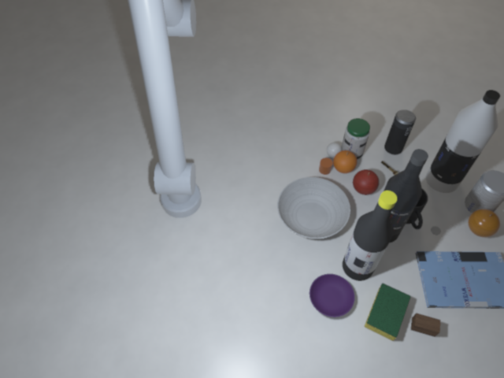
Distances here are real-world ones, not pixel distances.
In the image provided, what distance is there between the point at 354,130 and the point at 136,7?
627 mm

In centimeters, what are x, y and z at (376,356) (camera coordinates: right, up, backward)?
(26.4, -35.7, -91.6)

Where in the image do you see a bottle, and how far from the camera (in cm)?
[369,239], 85.7 cm

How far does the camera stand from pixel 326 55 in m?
1.48

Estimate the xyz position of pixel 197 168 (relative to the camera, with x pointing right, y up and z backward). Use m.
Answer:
(-0.154, 0.059, -1.210)

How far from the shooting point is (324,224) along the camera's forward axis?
3.590 ft

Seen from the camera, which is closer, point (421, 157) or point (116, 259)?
point (421, 157)

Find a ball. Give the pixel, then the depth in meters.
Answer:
(333, 149), 1.189 meters

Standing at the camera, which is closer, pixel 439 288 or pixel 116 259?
pixel 439 288

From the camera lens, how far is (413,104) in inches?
52.58

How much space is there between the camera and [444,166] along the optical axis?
1.08 meters

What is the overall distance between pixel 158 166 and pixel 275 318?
0.45 metres

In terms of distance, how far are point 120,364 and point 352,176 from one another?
2.426 ft

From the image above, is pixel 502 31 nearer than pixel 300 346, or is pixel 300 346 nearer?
pixel 300 346

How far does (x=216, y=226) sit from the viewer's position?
1102mm

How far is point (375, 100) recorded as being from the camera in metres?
1.35

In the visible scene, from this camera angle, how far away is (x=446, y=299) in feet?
3.18

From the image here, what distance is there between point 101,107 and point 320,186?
2.405 feet

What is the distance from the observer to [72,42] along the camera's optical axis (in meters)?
1.54
